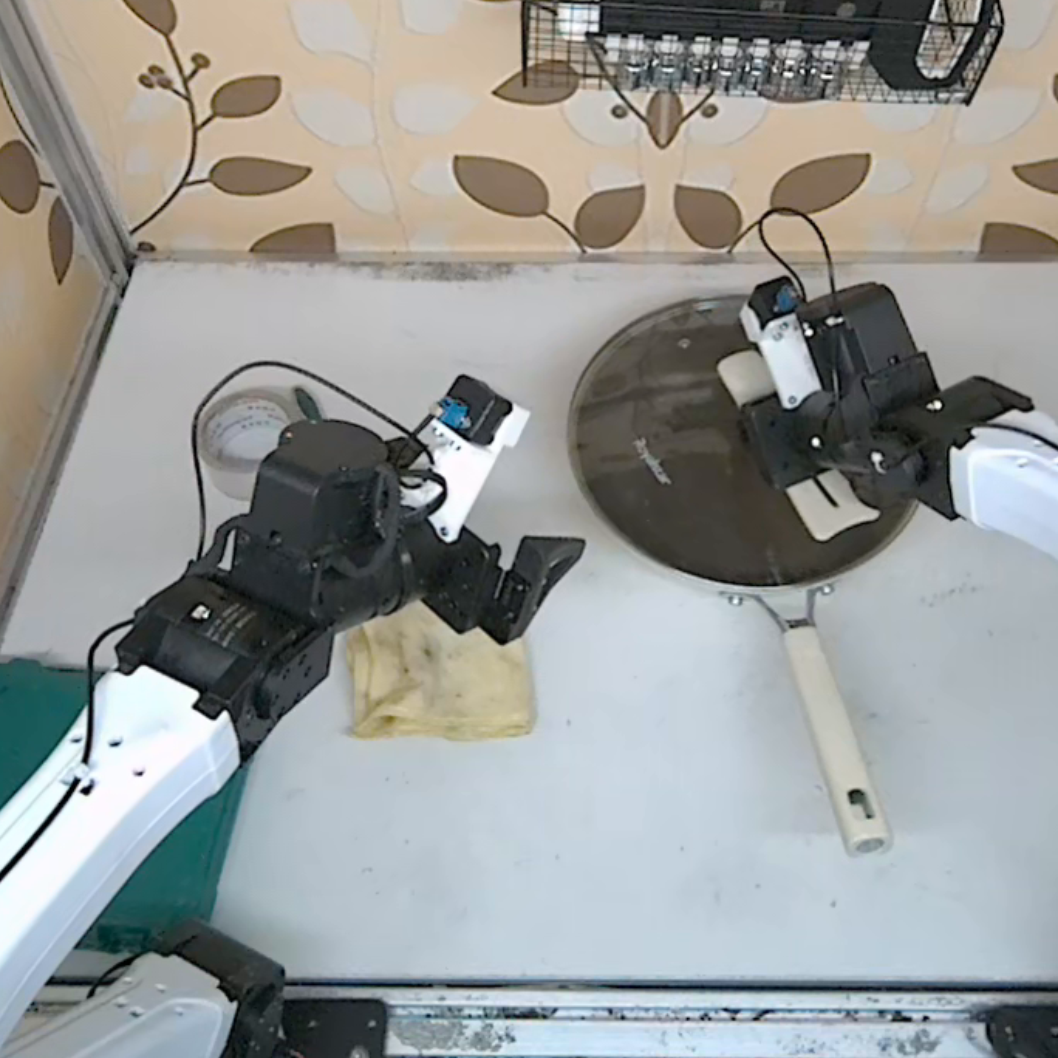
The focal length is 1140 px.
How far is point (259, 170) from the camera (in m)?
1.178
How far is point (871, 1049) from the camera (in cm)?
76.2
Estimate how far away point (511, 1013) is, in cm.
78.4
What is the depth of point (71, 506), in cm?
106.6
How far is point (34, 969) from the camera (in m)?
0.449
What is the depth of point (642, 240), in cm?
126.1
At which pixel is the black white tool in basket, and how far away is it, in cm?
(741, 16), 84.7 cm
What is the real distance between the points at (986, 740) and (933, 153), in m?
0.576
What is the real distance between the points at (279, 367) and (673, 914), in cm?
50.3
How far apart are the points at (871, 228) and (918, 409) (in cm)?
58.4
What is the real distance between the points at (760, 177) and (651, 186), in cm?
11.3
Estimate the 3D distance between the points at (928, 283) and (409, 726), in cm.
70.9
